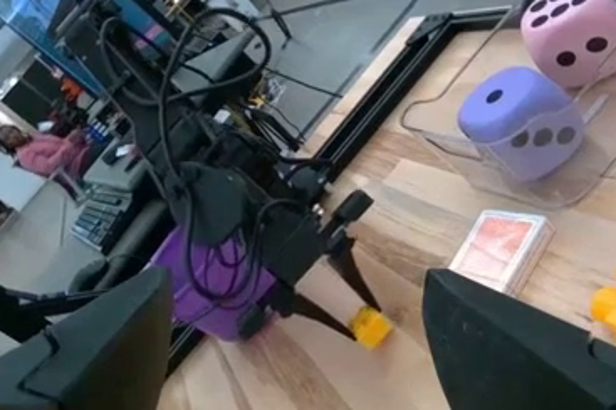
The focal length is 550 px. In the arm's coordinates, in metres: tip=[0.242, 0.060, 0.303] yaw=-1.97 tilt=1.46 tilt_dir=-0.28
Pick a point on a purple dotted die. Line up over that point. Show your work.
Purple dotted die: at (519, 116)
Spot straight below the gripper: below the image
Gap right in the image ≈ 0.079 m
Gap up in the image ≈ 0.364 m
Image right, in the arm's axes = (cos(yaw), sin(yaw)) = (cos(-1.97), sin(-1.97)) = (-0.389, -0.921)
Image up, in the arm's axes = (-sin(yaw), cos(yaw)) = (0.921, -0.389)
Move = gap right * image right + gap up * image up = 0.079 * (-0.389, -0.921) + 0.364 * (0.921, -0.389) = (0.305, -0.214) m
New position = tip + move = (0.242, 0.060) + (0.305, -0.214) = (0.547, -0.154) m
Distance to move = sqrt(0.305^2 + (-0.214)^2) = 0.373 m
Lined up before the move (within 0.02 m)? 0.373 >= 0.02, so no
